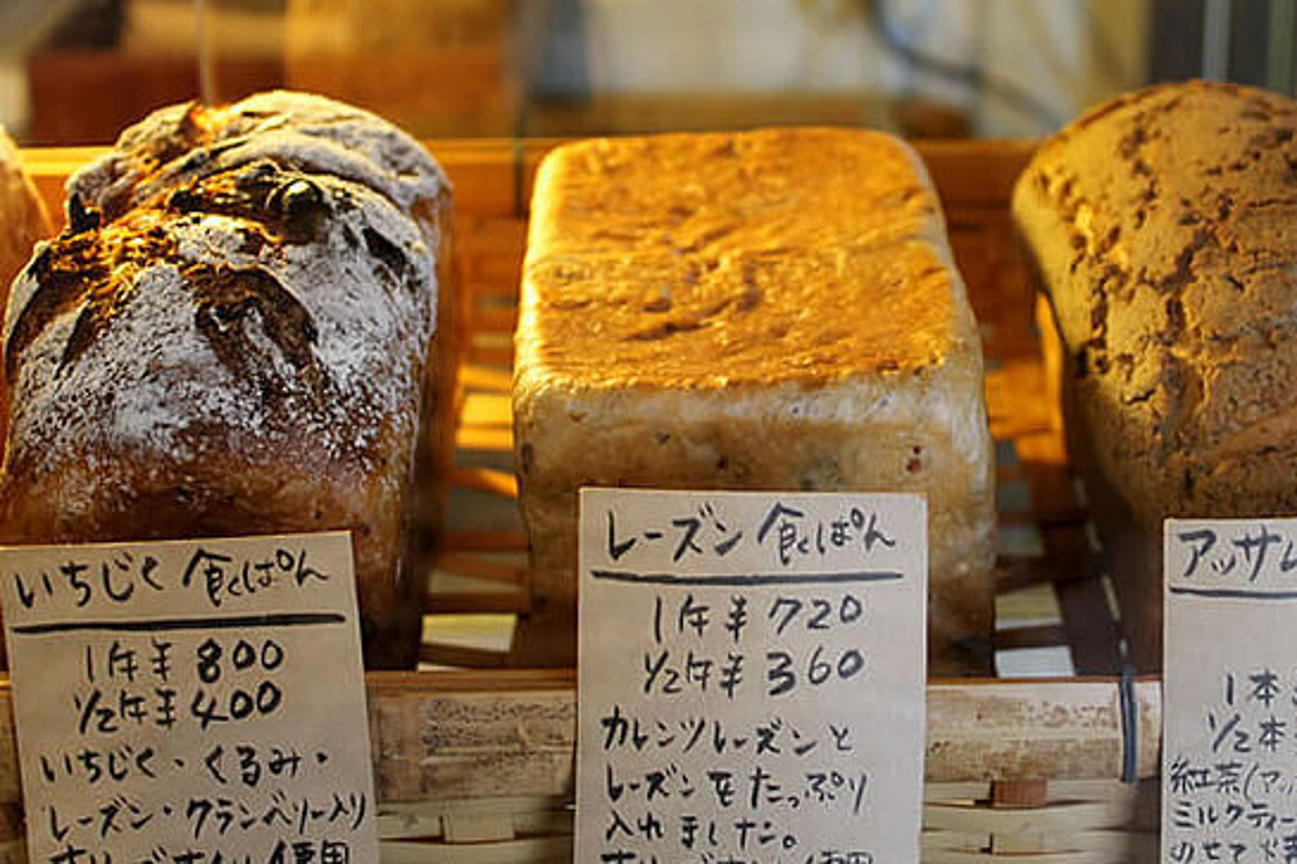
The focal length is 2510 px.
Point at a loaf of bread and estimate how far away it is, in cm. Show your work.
Pixel: (748, 343)
Edges: (524, 272), (986, 424)
Span in the image = √((986 − 524)² + (424 − 272)²) = 486 px
Physical span ≈ 11.5 cm
Distance from the camera = focal length × physical span ÷ span in the image = 2510 × 11.5 ÷ 486 = 59.4 cm
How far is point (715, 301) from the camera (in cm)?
60.9
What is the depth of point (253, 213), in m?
0.592
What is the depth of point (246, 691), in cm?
53.0
